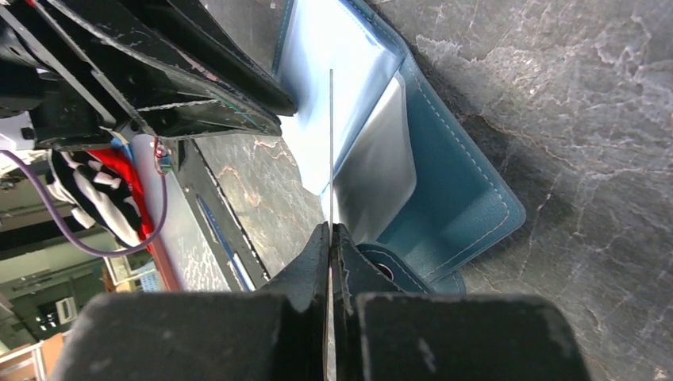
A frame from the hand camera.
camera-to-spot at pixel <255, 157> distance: 27.5 centimeters
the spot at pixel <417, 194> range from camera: 14.5 centimeters
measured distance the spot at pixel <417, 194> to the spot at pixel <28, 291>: 652.8 centimeters
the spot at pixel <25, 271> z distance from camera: 488.3 centimeters
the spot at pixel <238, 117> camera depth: 18.6 centimeters
